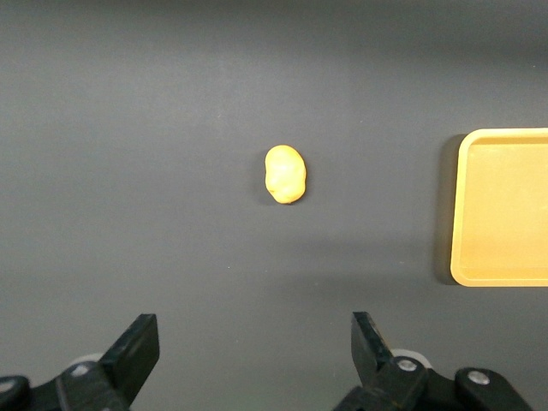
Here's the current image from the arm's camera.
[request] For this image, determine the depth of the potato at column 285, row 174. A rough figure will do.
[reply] 518 mm
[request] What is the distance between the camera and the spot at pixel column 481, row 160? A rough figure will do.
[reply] 552 mm
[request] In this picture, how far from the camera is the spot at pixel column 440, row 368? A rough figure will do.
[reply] 615 mm
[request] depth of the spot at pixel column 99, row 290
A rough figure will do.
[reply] 610 mm
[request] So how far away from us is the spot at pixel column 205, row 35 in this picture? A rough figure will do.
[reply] 537 mm
